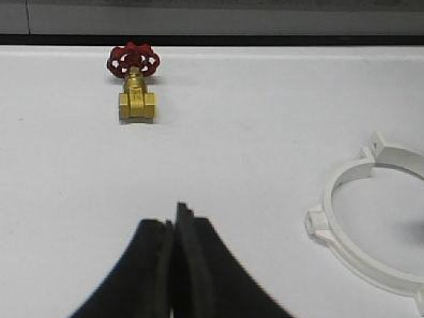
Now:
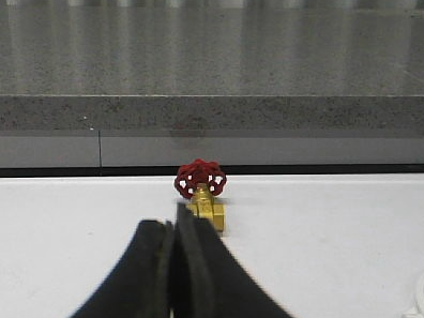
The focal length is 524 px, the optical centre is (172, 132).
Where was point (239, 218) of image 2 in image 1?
[169, 102]
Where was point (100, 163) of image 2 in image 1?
[28, 31]
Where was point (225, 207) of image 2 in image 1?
[157, 92]
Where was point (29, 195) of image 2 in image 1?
out of view
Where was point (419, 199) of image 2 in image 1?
[343, 79]
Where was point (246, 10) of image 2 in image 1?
out of view
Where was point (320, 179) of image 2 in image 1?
[254, 53]
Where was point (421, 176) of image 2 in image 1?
[351, 50]
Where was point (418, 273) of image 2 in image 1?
[327, 163]
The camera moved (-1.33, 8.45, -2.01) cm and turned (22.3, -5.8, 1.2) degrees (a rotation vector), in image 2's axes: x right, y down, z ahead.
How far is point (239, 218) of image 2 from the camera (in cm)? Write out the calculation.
Same point in image 1: (169, 102)
Lens distortion: small
Corrected for the turn = (169, 102) rotated by (-22.3, 5.8, -1.2) degrees = (226, 313)
Shift in y = 313 - 218 = 95 px
Pixels from centre = 313 - 132 = 181 px
Depth = (focal length * move down - pixels from centre * move ahead) / shift = (524 * 8.45 - 181 * (-2.01)) / 95 = (4427.8 - (-363.81)) / 95 = 4791.61 / 95 = 50.4 cm
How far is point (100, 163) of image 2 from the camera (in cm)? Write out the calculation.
Same point in image 1: (28, 31)
Lens distortion: small
Corrected for the turn = (28, 31) rotated by (-22.3, 5.8, -1.2) degrees = (84, 240)
Shift in y = 240 - 163 = 77 px
Pixels from centre = 240 - 132 = 108 px
Depth = (focal length * move down - pixels from centre * move ahead) / shift = (524 * 8.45 - 108 * (-2.01)) / 77 = (4427.8 - (-217.08)) / 77 = 4644.88 / 77 = 60.3 cm
